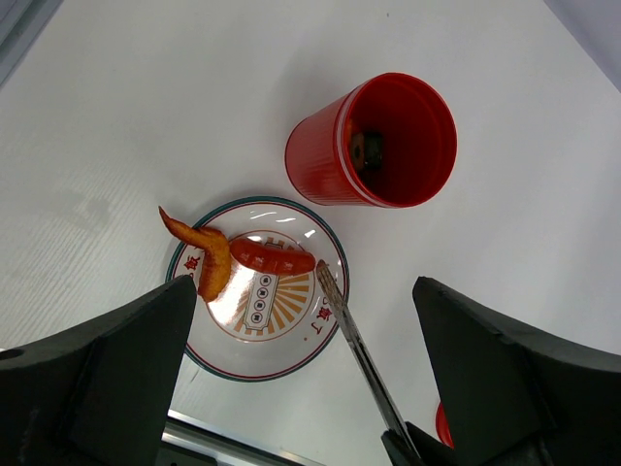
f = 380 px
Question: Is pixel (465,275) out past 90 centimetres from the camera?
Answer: no

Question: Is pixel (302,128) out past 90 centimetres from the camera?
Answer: no

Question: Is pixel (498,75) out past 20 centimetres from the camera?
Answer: yes

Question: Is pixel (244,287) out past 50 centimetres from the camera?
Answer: no

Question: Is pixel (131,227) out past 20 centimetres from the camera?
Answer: yes

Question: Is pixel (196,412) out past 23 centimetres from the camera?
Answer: yes

